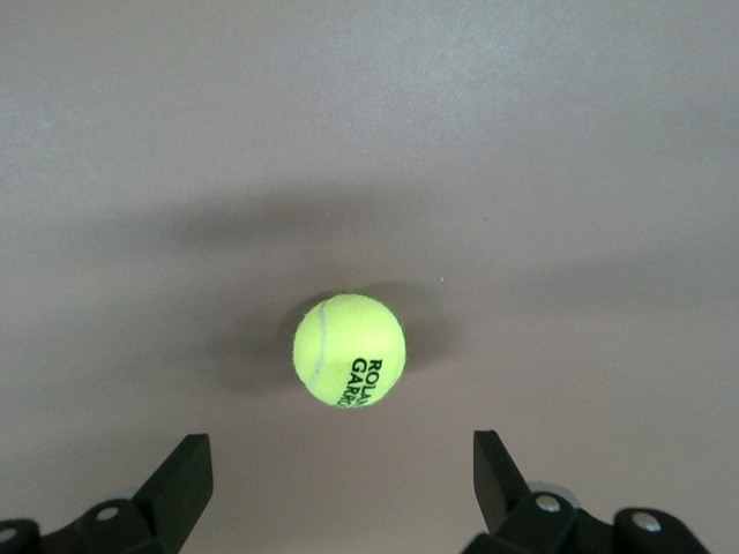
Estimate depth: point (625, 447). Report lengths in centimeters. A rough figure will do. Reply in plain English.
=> The camera sees point (625, 447) at a depth of 33 cm.
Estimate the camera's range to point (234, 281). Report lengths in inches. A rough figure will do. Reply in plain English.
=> Measured from the camera, point (234, 281) is 11 in away.
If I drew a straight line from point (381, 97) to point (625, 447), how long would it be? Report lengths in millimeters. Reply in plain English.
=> A straight line from point (381, 97) to point (625, 447) would be 306 mm long.
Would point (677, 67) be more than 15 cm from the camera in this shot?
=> Yes
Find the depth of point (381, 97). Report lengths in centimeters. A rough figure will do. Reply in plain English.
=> The camera is separated from point (381, 97) by 26 cm.
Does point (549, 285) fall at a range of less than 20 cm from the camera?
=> No
